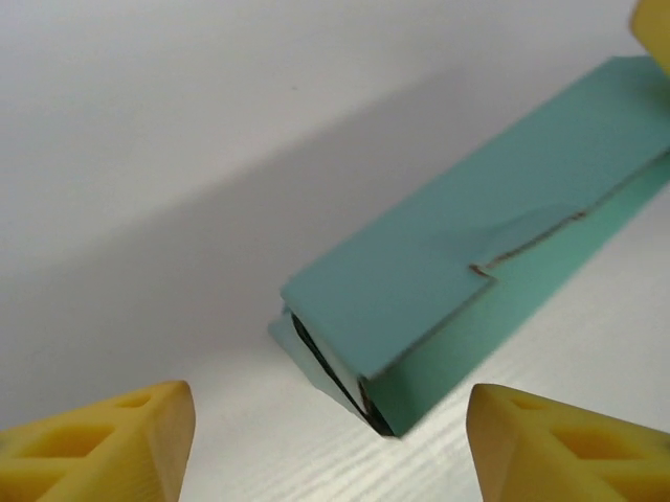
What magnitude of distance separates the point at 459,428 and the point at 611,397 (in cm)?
9.6

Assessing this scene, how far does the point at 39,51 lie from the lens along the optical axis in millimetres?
199

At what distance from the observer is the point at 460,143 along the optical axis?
0.242m

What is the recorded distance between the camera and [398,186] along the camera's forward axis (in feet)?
0.748

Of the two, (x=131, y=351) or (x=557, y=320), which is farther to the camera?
(x=557, y=320)

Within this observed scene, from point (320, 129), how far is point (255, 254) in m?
0.078

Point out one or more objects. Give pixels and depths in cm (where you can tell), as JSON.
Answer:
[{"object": "paper box", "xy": [492, 261]}, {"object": "counter", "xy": [157, 157], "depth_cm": 20.2}]

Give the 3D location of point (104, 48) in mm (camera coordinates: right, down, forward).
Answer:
(-115, -103, 206)

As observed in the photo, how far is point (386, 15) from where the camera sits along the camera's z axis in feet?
0.813

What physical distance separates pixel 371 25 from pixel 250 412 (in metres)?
0.225

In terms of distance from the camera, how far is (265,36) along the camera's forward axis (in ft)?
0.746

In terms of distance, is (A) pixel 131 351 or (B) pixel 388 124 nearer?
(A) pixel 131 351

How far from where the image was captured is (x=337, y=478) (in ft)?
0.627

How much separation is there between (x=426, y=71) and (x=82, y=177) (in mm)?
198

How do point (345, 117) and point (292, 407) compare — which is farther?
point (345, 117)

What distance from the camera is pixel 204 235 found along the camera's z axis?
0.200 metres

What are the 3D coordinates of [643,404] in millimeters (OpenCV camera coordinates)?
(179, 88, 233)

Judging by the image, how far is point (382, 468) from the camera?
197 mm
